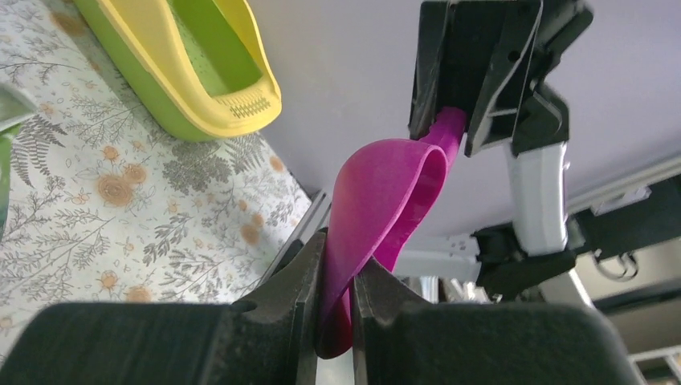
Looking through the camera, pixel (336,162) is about 85 centimeters away.
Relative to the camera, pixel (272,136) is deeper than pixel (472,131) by 59 centimeters.
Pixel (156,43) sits 47 centimeters from the camera.
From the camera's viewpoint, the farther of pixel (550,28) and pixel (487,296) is pixel (487,296).
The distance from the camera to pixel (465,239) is 54 centimeters.
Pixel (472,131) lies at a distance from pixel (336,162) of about 64 centimeters.
